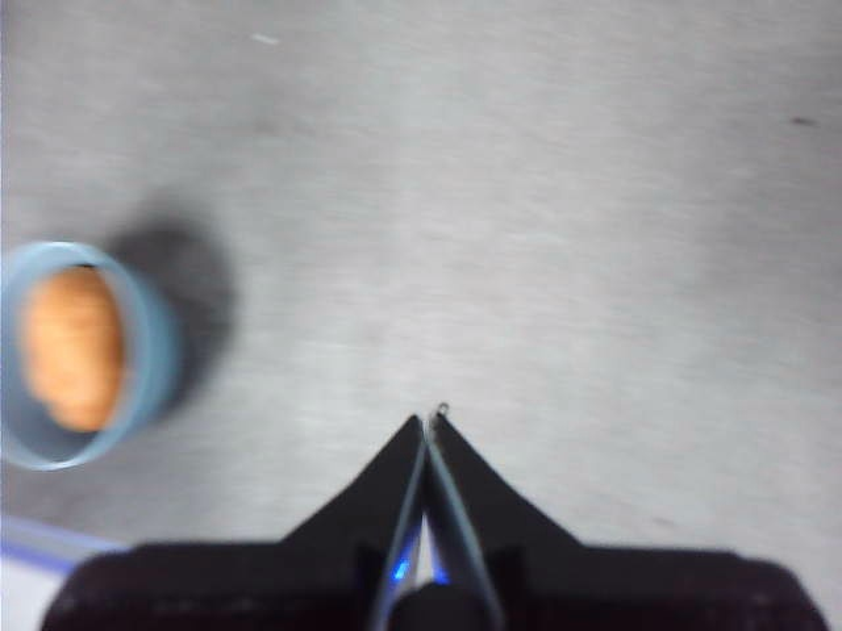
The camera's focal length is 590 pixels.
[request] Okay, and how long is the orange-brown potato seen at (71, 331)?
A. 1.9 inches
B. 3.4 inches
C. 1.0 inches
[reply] B. 3.4 inches
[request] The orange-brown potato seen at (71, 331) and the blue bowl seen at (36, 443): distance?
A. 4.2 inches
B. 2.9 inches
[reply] B. 2.9 inches
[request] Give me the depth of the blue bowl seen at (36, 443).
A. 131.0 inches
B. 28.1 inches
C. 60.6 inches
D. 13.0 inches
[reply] D. 13.0 inches
